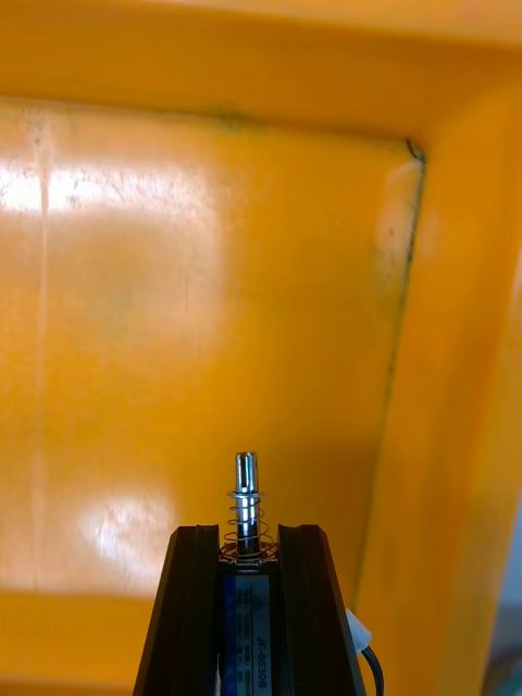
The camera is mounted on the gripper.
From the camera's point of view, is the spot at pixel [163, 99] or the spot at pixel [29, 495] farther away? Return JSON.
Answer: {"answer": "spot at pixel [29, 495]"}
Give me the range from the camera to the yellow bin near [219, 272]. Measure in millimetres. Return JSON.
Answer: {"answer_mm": 179}
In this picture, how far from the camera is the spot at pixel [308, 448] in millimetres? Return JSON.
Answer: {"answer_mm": 192}
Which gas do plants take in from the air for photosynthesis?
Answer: Carbon dioxide
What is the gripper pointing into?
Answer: It is pointing into what looks like an empty, shiny orange-yellow plastic bin.
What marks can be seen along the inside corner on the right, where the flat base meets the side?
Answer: There is a thin, dark, grimy line running along the corner.
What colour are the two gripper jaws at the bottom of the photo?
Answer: Black
